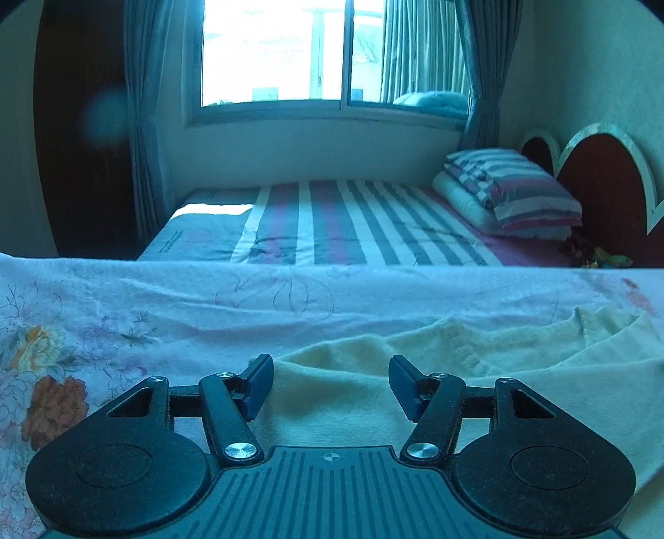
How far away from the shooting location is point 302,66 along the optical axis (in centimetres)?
140.4

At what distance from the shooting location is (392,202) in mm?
1414

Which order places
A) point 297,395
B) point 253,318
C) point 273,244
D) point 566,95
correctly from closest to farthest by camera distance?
1. point 297,395
2. point 253,318
3. point 273,244
4. point 566,95

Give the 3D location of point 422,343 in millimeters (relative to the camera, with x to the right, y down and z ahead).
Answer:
(59, 36, 197)

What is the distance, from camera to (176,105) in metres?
1.30

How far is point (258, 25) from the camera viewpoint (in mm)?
1224

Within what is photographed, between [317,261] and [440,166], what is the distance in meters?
1.23

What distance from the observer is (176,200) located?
1.56 metres

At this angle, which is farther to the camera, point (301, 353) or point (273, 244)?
point (273, 244)

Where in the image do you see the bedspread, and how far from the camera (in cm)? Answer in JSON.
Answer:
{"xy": [166, 315], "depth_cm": 21.3}

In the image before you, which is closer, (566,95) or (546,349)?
(546,349)

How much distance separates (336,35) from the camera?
51.08 inches

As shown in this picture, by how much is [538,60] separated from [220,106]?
1972mm

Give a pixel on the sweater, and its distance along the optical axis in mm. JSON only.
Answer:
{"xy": [360, 404], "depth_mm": 159}

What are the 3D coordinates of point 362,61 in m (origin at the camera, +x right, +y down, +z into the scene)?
(0.292, -2.217, 2.440)

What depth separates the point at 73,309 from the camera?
20.4cm

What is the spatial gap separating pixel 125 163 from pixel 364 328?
1.85 meters

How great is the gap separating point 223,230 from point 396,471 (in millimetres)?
1130

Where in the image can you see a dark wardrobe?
(79, 133)

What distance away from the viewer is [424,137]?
5.197ft

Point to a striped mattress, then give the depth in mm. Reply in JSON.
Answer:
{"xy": [353, 224], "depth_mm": 1158}
